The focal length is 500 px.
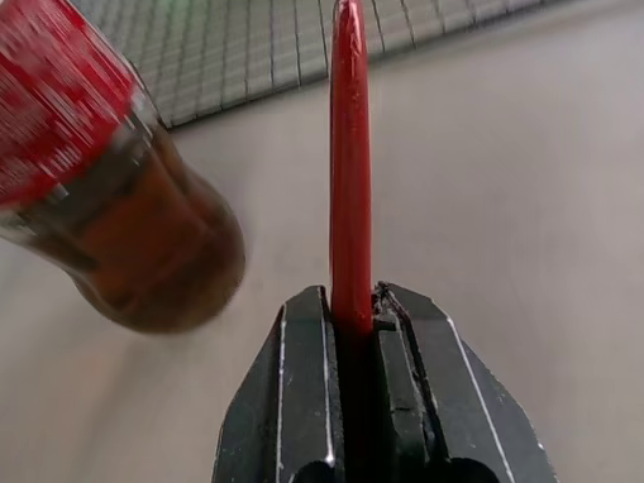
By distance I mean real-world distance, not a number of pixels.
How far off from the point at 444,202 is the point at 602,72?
0.07 meters

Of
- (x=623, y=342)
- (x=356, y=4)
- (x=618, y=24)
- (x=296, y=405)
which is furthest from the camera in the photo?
(x=618, y=24)

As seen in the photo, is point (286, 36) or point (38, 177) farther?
point (286, 36)

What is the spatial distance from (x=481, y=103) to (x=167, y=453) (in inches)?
6.27

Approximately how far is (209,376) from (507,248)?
0.10m

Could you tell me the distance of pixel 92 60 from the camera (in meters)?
0.12

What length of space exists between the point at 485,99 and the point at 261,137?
0.09 metres

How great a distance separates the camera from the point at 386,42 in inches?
8.58

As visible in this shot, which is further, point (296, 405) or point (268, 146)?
point (268, 146)

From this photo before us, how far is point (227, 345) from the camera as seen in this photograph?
0.530ft

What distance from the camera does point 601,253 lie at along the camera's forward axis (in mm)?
143

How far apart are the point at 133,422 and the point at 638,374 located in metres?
0.14

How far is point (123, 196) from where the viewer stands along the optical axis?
12.9 cm

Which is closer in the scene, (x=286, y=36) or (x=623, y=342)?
(x=623, y=342)

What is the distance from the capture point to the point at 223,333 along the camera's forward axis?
6.47 inches

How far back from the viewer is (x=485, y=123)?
0.18 m

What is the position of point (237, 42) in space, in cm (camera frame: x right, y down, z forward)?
(-4.3, -10.1, 25.3)

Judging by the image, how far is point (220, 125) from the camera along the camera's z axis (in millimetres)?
221

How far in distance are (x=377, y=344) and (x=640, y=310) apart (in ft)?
0.31

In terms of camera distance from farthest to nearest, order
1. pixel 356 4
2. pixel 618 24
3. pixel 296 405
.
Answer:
pixel 618 24 → pixel 356 4 → pixel 296 405

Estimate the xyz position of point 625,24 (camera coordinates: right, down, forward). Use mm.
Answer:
(109, -78, 185)

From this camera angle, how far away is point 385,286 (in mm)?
91

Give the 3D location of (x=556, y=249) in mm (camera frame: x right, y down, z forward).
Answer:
(68, 2, 147)
